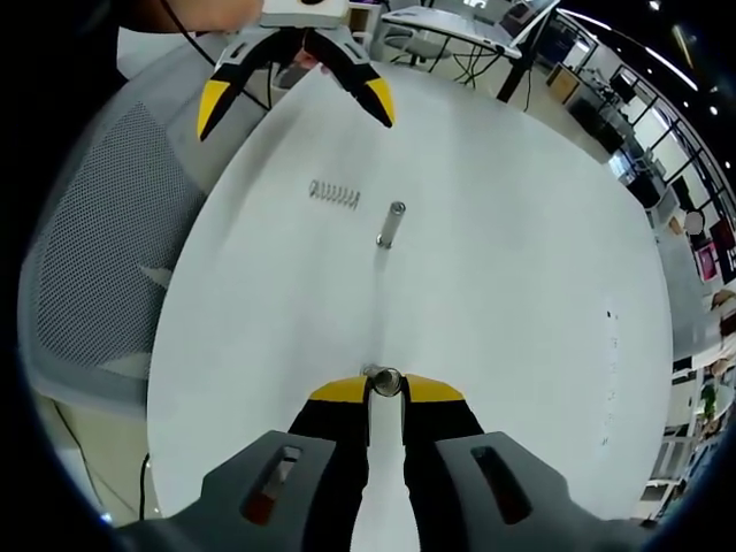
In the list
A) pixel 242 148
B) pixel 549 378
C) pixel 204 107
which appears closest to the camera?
pixel 204 107

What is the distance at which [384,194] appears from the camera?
9.93 inches

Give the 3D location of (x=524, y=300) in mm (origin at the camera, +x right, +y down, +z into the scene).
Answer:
(163, 33, 235)

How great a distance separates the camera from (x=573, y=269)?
0.881 ft

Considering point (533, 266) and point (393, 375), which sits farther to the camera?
point (533, 266)

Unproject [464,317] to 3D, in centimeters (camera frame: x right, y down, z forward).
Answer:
(8.0, 4.4, 21.6)

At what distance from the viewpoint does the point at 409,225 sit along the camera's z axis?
24.3 centimetres

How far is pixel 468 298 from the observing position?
22.4cm

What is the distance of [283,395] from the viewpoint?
0.549 feet

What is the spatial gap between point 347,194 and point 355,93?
10.6 centimetres

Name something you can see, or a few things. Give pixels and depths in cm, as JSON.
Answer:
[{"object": "bare metal pin", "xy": [391, 224], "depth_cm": 19.5}, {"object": "loose spring", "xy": [335, 192], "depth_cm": 24.3}]

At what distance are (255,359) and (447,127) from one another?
39.8 centimetres

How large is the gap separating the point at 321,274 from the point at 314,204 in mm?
76

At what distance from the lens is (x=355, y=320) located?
0.655 feet

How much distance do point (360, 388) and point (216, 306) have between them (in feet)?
0.54

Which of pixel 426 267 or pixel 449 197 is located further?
pixel 449 197

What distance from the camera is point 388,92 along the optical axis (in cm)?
17.0

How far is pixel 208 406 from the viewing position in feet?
0.48
